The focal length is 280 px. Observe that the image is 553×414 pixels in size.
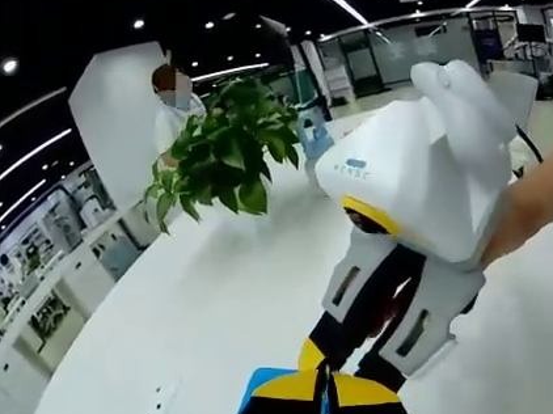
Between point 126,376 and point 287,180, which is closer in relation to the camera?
point 126,376

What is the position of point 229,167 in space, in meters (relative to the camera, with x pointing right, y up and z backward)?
(-0.094, 0.080, -0.543)

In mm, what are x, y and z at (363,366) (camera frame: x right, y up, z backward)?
(45, -87, -127)

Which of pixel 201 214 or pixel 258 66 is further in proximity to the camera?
pixel 258 66

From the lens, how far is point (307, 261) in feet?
1.57

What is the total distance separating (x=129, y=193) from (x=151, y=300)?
263.7 cm

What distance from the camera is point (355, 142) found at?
0.321 ft

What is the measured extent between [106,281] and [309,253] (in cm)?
235.8

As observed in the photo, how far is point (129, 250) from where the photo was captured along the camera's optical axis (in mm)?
3254

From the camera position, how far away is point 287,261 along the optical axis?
1.657 feet

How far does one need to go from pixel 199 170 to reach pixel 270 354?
0.37m

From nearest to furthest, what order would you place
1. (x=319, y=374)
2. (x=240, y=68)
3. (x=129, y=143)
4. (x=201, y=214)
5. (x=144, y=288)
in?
1. (x=319, y=374)
2. (x=144, y=288)
3. (x=201, y=214)
4. (x=129, y=143)
5. (x=240, y=68)

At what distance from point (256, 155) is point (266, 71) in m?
4.93

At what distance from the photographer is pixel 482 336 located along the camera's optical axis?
0.21 metres

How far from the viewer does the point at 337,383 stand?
92 millimetres

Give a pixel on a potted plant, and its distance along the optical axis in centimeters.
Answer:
(223,160), 49.7 centimeters

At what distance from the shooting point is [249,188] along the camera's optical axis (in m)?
0.55

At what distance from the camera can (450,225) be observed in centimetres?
7.9
